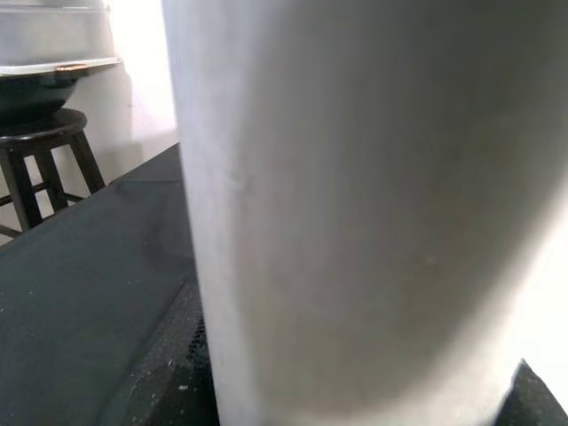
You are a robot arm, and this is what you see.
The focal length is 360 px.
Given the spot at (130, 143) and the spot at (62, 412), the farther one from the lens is the spot at (130, 143).
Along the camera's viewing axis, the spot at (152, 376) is 6.5cm out.
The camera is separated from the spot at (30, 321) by 20.4cm.
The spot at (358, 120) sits 4.4cm from the camera.
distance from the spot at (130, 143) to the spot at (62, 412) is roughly 87.7cm
